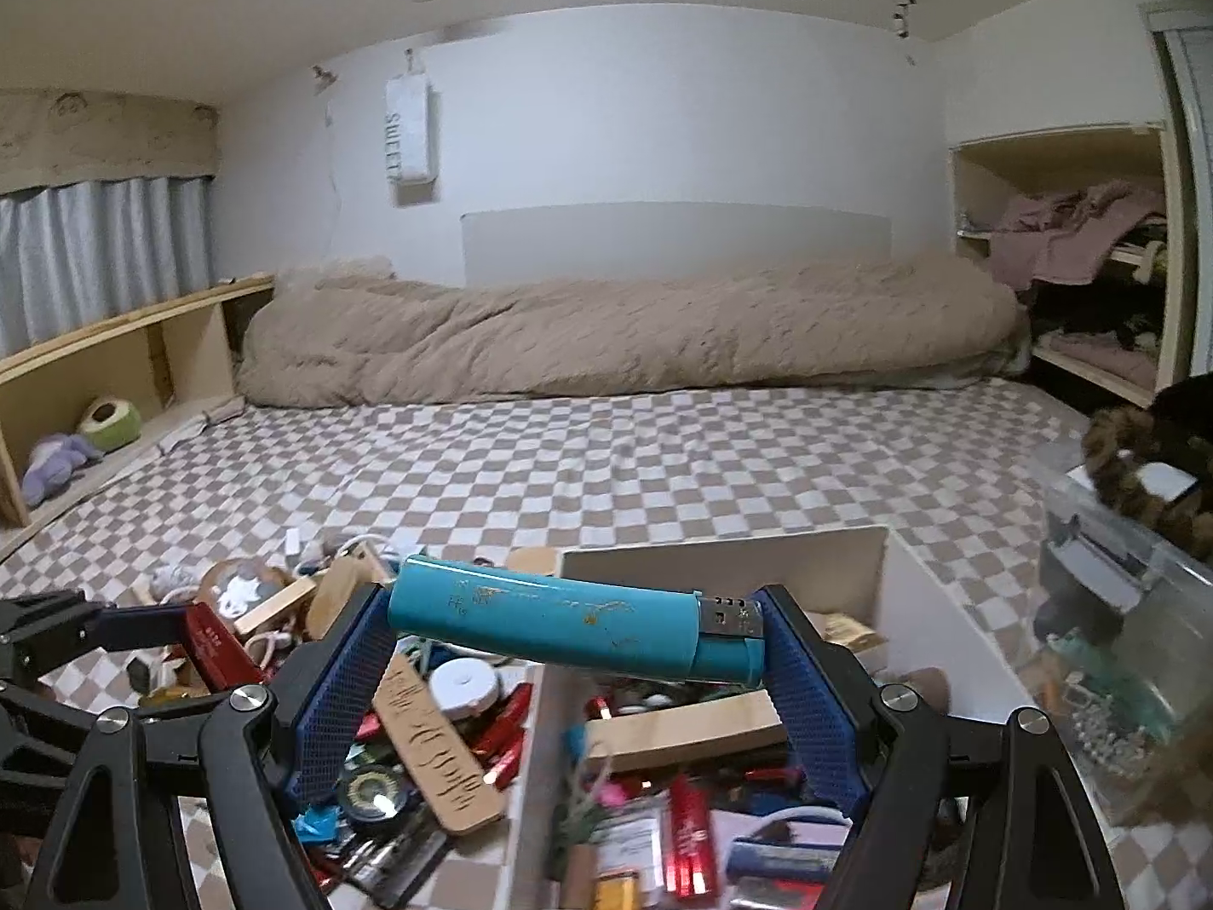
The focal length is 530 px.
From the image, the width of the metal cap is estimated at 1.7 centimetres.
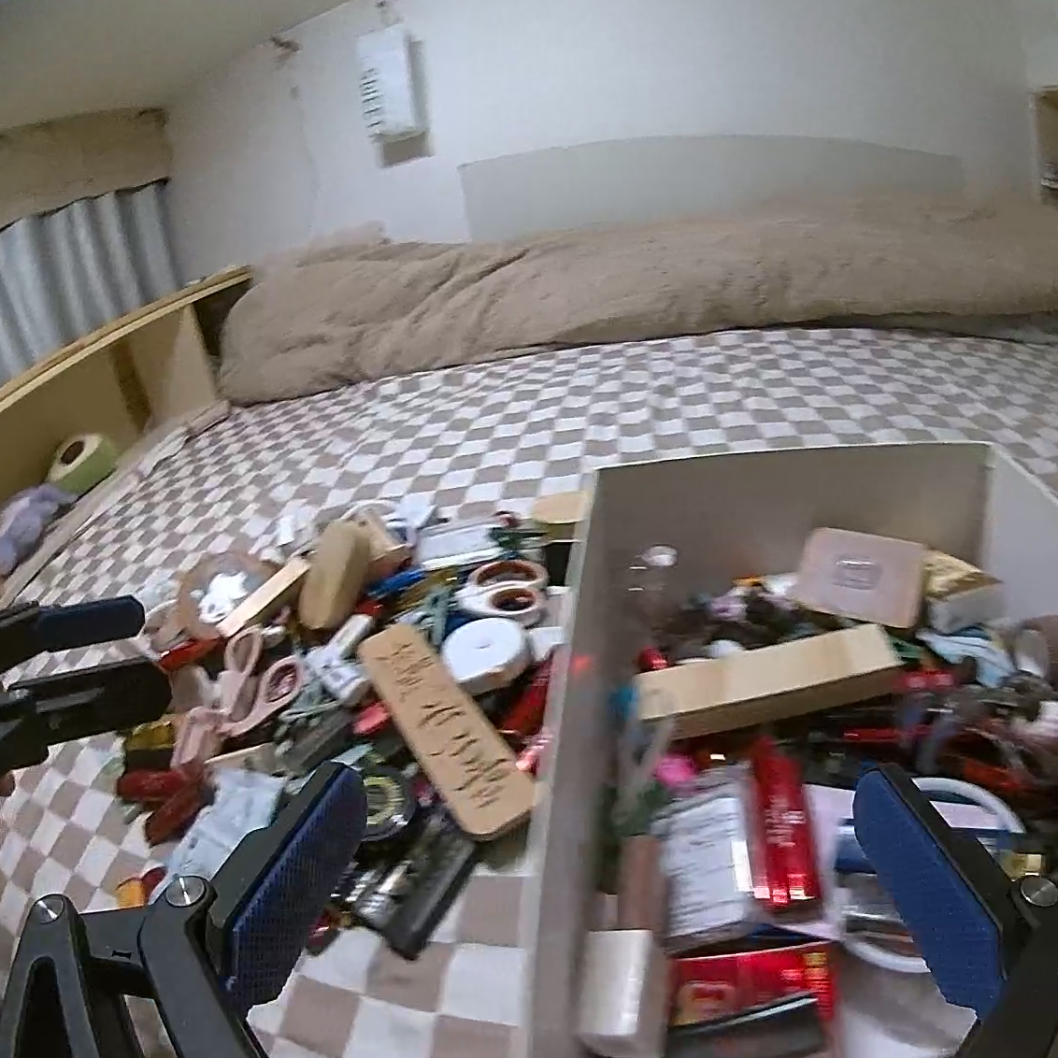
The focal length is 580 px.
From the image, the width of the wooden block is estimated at 3.5 centimetres.
